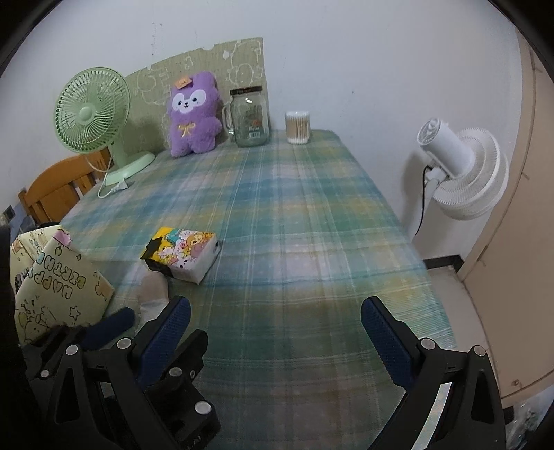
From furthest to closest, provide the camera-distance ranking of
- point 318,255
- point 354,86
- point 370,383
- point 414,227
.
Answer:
point 414,227 → point 354,86 → point 318,255 → point 370,383

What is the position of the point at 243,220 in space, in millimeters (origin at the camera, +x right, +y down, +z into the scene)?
(-39, -22, 257)

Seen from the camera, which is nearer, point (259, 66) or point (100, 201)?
point (100, 201)

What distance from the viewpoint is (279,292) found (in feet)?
0.591

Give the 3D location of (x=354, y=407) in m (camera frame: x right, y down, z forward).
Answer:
(0.054, 0.114, 0.103)

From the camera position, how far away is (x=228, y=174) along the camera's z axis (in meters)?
0.361

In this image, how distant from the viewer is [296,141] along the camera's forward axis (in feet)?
1.478

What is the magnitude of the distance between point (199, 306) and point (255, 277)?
0.193ft

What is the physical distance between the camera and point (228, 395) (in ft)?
0.387

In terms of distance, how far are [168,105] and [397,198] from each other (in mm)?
800

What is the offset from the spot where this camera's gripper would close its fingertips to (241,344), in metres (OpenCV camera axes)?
(-0.027, 0.044, 0.019)

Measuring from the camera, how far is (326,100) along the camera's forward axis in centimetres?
47.9

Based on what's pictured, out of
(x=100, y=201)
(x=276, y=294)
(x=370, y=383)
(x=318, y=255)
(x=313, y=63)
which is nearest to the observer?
(x=370, y=383)

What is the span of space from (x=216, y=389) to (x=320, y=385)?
0.243ft

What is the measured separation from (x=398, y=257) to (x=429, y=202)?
1.515 feet

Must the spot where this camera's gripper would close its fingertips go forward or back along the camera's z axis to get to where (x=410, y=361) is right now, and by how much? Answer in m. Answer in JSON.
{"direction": "back", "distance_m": 0.073}

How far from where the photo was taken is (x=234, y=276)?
19.7 centimetres

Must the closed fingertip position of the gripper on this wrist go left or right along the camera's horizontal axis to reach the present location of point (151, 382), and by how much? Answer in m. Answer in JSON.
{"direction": "left", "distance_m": 0.049}

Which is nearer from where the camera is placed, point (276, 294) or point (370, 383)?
point (370, 383)

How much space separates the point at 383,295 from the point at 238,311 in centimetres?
12.6

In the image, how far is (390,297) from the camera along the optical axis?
0.161 metres

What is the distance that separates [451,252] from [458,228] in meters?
0.191

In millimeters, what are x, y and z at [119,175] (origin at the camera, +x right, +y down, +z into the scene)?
(-419, -170, 444)

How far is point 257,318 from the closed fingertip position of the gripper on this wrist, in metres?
0.047

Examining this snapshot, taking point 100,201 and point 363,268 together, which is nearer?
point 363,268

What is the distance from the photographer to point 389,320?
8.3 centimetres

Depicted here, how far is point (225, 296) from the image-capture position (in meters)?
0.181
